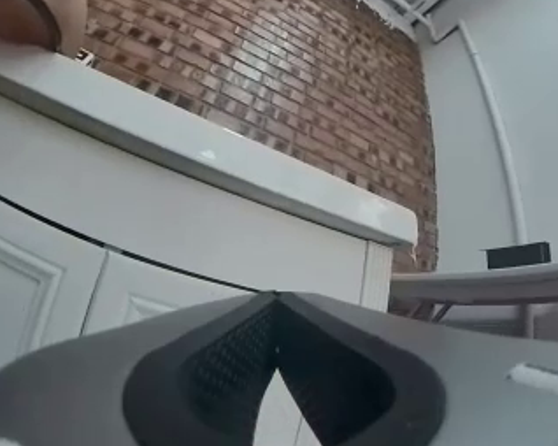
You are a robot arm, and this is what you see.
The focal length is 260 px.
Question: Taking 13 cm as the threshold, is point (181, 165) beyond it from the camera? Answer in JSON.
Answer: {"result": true}

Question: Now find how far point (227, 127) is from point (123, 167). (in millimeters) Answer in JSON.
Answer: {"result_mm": 631}

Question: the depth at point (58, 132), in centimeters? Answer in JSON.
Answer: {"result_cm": 20.9}

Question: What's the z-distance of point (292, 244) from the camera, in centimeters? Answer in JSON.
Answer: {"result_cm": 31.0}

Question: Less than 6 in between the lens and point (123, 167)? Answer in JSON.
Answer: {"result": false}

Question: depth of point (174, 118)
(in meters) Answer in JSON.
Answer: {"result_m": 0.228}

